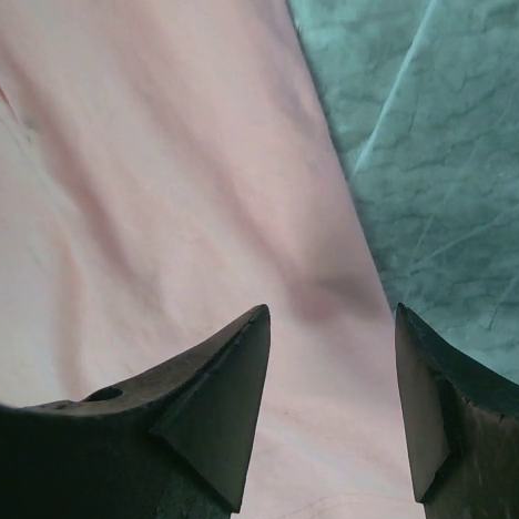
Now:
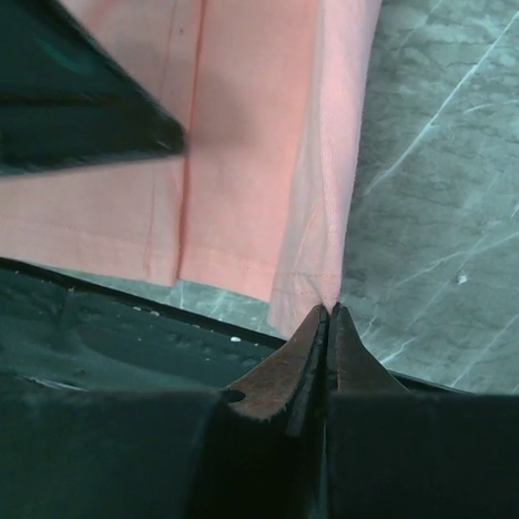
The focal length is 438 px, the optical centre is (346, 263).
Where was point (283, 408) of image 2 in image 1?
on the gripper
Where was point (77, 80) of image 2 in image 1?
out of view
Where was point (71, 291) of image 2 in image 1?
out of view
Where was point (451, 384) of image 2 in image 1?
out of view
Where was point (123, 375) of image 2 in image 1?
out of view
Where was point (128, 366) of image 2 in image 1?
out of view
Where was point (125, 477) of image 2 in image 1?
on the gripper
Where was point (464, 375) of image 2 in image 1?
out of view
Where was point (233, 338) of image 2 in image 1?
out of view
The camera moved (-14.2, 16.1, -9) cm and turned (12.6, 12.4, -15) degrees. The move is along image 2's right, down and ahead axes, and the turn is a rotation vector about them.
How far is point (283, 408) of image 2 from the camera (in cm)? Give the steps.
Same point in image 1: it moves with the camera, so can't triangulate
Depth ~ 6.7 cm
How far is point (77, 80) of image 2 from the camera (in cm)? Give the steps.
Same point in image 1: out of view, so can't triangulate
Depth ~ 15.4 cm
